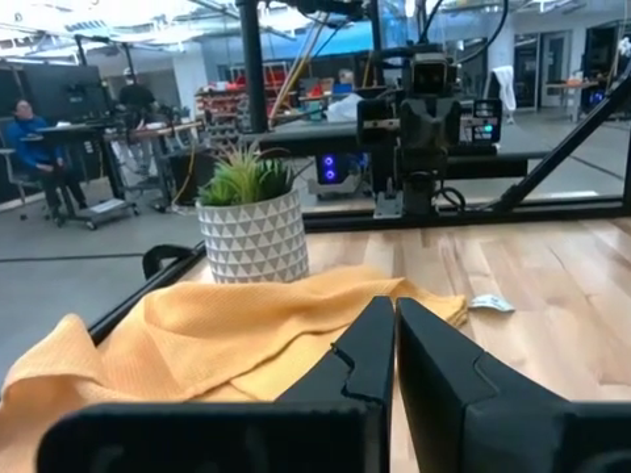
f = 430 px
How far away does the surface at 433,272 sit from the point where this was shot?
I'd say 54.9 cm.
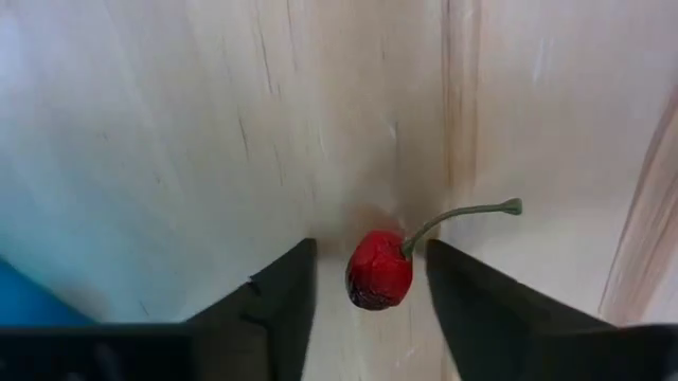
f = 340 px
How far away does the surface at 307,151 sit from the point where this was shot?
I'd say 9.8 cm.
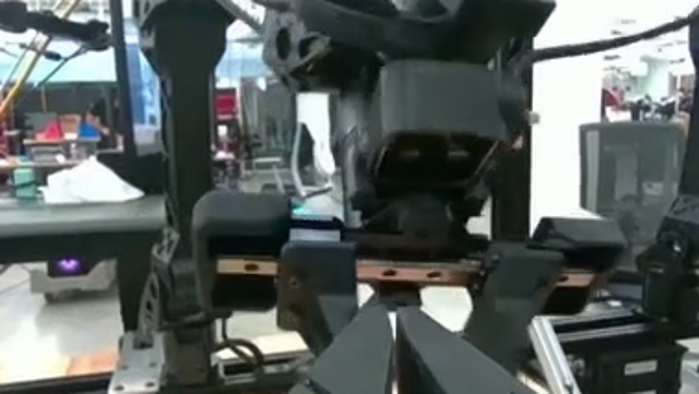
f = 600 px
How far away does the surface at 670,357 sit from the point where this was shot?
I'd say 73.4 cm.
